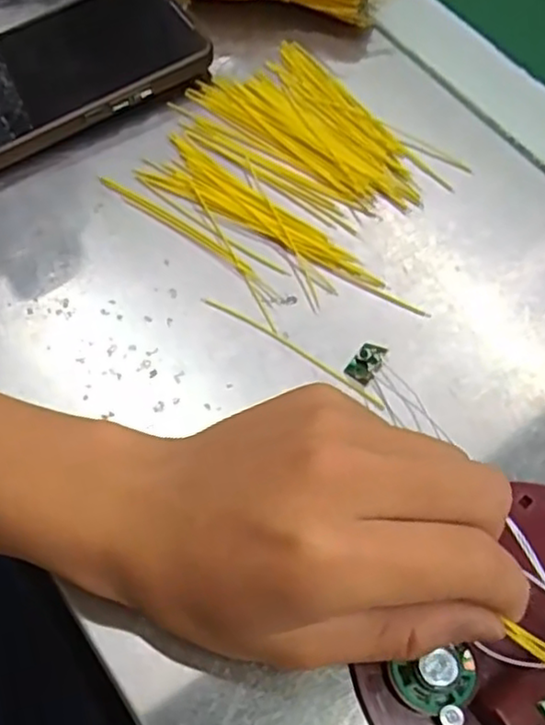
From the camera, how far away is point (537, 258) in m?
0.337

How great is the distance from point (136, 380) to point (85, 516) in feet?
0.313

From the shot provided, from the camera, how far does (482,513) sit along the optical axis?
0.625 feet

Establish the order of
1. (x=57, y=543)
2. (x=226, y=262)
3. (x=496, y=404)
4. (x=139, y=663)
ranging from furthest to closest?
(x=139, y=663), (x=226, y=262), (x=496, y=404), (x=57, y=543)

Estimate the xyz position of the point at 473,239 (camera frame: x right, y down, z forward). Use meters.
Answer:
(0.092, -0.054, 0.339)

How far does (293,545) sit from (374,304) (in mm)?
167

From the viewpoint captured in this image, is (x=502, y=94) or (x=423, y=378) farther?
(x=502, y=94)

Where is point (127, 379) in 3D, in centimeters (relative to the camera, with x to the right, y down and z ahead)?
(-6.3, 0.8, 29.3)

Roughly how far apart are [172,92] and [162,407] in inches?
7.07

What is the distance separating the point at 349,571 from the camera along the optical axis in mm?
171

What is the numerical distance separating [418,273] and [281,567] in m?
0.189

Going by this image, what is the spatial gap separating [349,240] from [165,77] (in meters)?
0.130

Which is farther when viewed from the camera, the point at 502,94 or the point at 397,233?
the point at 502,94

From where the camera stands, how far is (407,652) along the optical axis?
198mm

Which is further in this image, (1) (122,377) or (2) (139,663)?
(2) (139,663)

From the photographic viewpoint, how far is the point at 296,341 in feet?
1.002

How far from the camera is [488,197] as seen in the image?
0.353m

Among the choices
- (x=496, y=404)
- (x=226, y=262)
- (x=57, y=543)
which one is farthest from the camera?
(x=226, y=262)

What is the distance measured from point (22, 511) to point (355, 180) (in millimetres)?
225

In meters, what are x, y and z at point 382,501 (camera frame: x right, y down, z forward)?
(0.029, 0.038, 0.183)

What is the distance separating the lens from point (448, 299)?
1.046 feet

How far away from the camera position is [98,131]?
365mm

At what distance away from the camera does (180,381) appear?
0.293m
